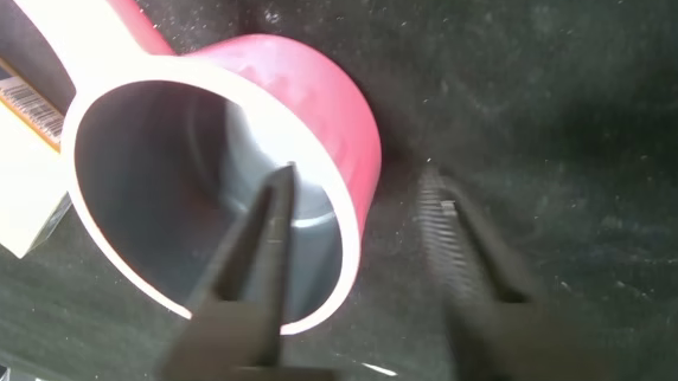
depth of pixel column 0, row 157
Give it in centimeters.
16.7
Tell me which of pixel column 46, row 186 and pixel column 181, row 28 is more distant from the lens.
pixel column 46, row 186
As seen in the photo, which lies farther from the camera: pixel column 558, row 64 or pixel column 531, row 227?
pixel column 531, row 227
Tell me the distance from the viewpoint to pixel column 574, row 361. Give it in centimeters.
8.3
Is pixel column 611, row 272 less than 31 cm away from where the picture was taken? Answer yes or no.
Yes
Not the pixel distance, the real one: how far is pixel column 181, row 28 from pixel column 558, row 64 in centimeters?
11.9
